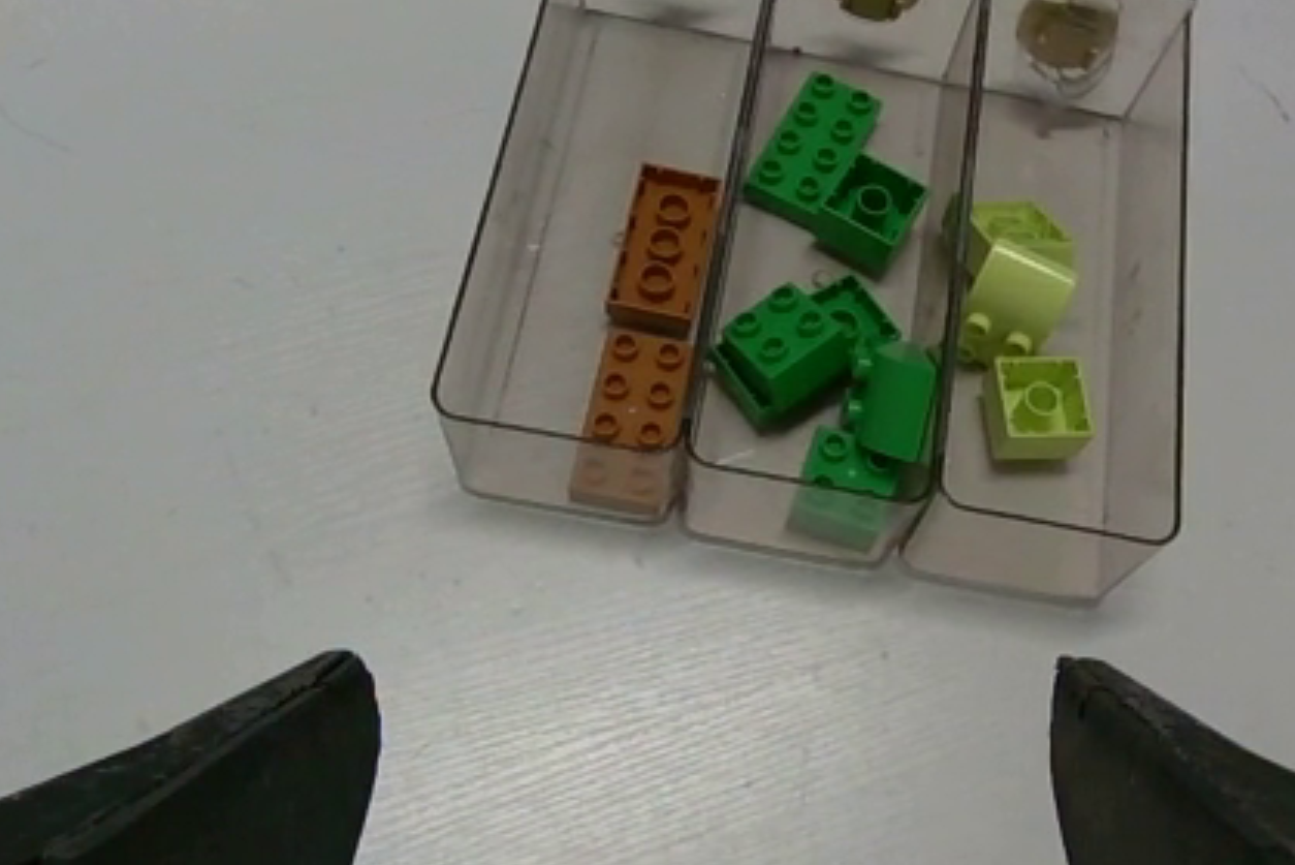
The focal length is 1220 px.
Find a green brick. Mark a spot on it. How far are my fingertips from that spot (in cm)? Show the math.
Where the fingertips would meet: pixel (707, 685), depth ≈ 14.9 cm
Green brick: pixel (785, 351), depth ≈ 41.2 cm
Forward = object depth - fingertip depth = 41.2 - 14.9 = 26.3 cm
Right of the fingertips ≈ 1.7 cm
Down from the fingertips ≈ -8.3 cm
Straight-line distance = √(forward² + right² + down²) = √(26.3² + 1.7² + (-8.3)²) = 27.6 cm
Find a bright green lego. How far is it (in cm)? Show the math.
Location: (1033, 398)
Edge pixels: (986, 409), (1088, 409)
Span in the image = 1088 - 986 = 102 px
True span ≈ 3.7 cm
Distance from the camera = focal length · true span / span in the image = 1220 · 3.7 / 102 = 44.3 cm
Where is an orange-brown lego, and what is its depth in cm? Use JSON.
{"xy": [667, 234], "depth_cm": 45.6}
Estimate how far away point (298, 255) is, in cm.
45.0
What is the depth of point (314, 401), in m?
0.43
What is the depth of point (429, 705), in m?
0.40
